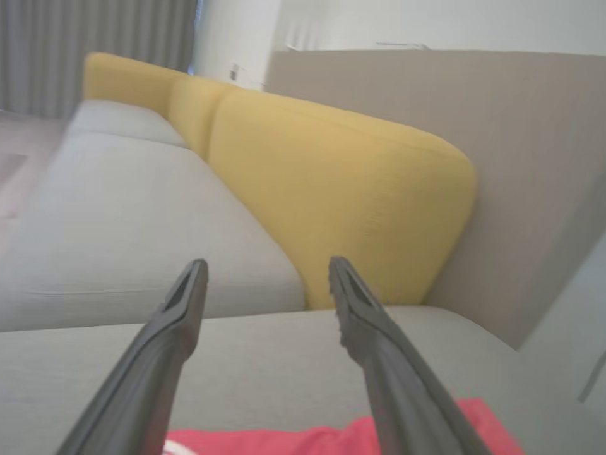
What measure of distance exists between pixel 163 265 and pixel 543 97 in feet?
2.670

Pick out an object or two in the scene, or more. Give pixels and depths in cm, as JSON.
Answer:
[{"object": "garment", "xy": [328, 438], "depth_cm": 27.1}]

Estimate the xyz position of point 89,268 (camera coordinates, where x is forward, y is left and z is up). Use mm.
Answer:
(454, 343, -65)

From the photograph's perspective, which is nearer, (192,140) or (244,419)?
(244,419)

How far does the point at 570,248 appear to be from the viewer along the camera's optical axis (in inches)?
25.96

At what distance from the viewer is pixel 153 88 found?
2.338m

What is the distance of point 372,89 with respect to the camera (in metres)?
1.062

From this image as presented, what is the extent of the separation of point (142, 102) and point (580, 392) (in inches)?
112.75

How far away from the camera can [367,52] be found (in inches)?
43.02

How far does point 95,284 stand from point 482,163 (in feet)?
2.742

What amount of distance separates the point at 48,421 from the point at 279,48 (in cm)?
183.2

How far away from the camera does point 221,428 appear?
264mm

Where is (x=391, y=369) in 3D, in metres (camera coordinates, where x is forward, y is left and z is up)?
(0.066, -0.019, -0.030)

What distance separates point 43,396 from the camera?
0.237 m

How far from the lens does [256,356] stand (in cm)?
36.5

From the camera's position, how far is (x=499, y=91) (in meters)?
0.741

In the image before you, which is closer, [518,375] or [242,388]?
[242,388]

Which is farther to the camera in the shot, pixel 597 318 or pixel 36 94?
pixel 36 94
